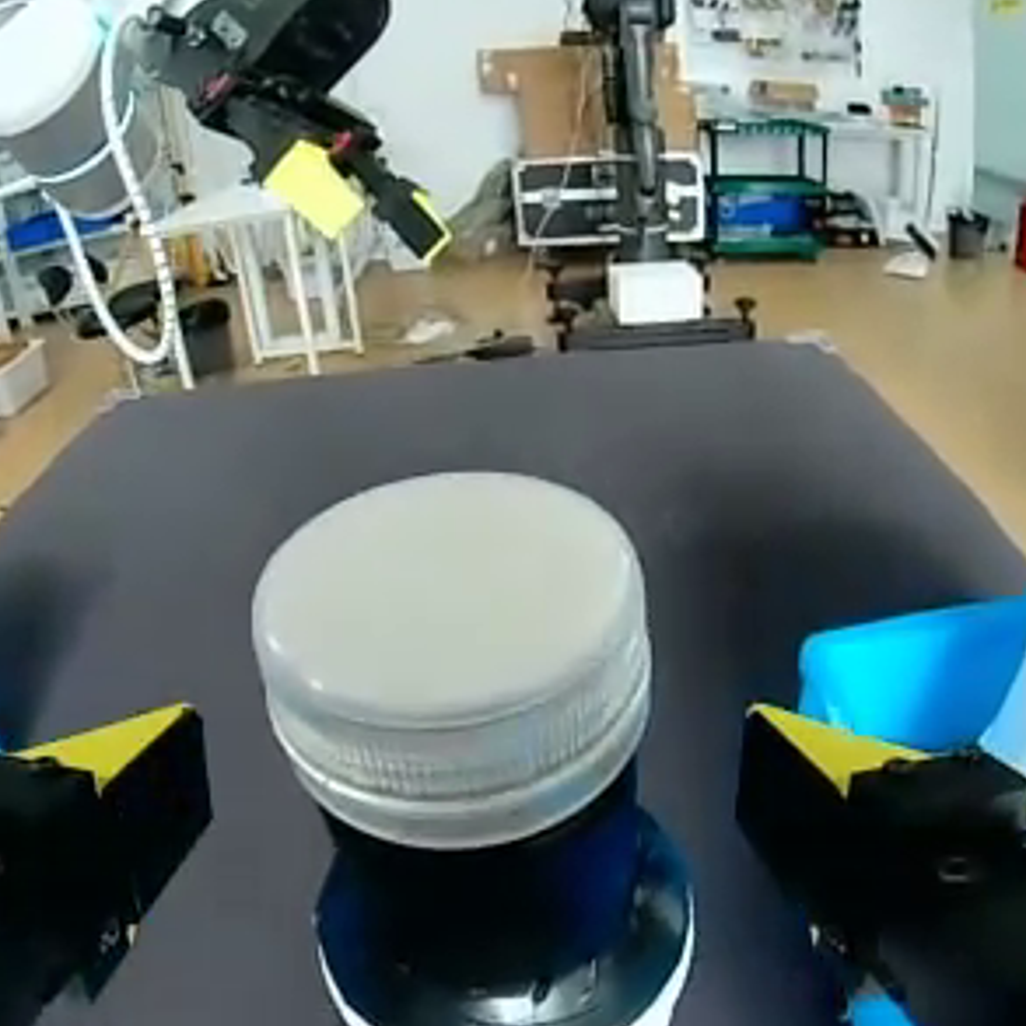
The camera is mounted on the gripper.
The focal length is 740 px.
Prompt: What distance is the cap at (x=449, y=632) from the camera at (centimetres)? Round it. Don't use digits.
Response: six centimetres

Prompt: The cap at (x=449, y=632): how wide (centimetres)? Round it. Don't use digits.
Response: four centimetres

